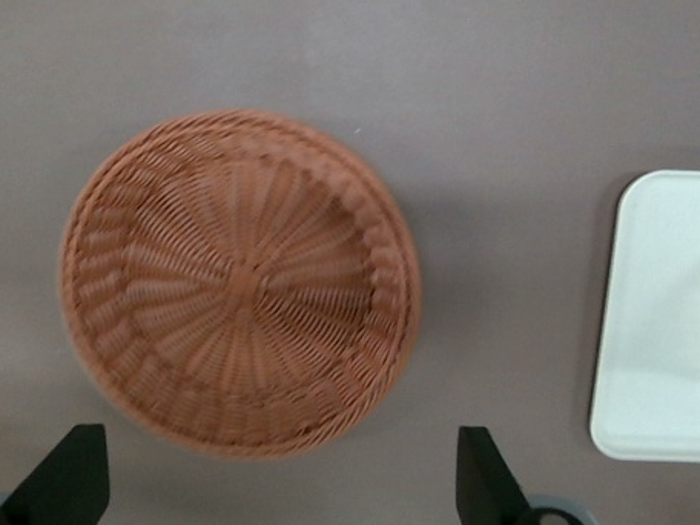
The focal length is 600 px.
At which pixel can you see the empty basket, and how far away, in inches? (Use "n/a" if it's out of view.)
(240, 283), 20.4 inches
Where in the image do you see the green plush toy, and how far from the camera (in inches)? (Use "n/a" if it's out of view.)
n/a
